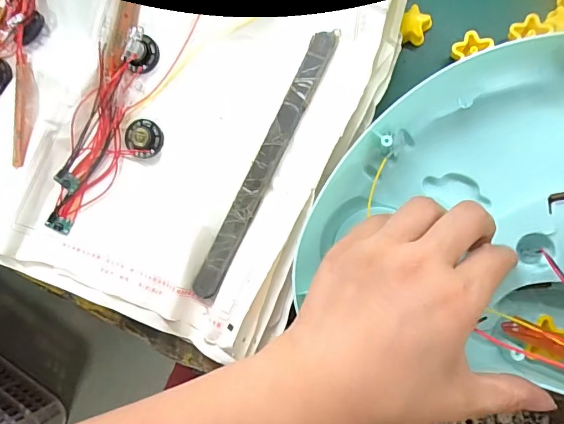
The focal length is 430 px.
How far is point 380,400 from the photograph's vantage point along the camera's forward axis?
18.0 cm

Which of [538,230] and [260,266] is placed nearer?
[538,230]

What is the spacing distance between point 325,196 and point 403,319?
83mm

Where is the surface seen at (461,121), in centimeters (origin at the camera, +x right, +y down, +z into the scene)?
(10.8, -5.4, 25.7)

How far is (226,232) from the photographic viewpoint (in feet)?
0.996

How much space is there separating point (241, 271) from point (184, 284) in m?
0.043

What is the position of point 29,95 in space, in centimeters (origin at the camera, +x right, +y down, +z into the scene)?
(-18.3, -8.4, 31.0)

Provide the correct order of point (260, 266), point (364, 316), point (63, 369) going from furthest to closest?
point (63, 369), point (260, 266), point (364, 316)

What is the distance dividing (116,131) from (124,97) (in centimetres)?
2.5

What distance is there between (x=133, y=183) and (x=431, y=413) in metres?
0.241

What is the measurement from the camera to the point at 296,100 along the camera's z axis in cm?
29.6

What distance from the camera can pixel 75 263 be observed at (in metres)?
0.307

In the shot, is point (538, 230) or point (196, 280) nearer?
point (538, 230)

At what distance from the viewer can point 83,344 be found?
1053mm

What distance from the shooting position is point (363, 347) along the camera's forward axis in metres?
0.186

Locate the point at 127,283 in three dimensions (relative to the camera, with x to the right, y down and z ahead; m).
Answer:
(-0.111, 0.052, 0.309)

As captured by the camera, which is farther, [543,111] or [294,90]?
[294,90]

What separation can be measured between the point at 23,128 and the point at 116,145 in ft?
0.219

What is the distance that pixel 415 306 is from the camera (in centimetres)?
18.7

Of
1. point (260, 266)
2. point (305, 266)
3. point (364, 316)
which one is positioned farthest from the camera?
point (260, 266)

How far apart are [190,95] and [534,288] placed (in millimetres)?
265

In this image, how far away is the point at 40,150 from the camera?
30.6 centimetres

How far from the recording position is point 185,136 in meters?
0.310
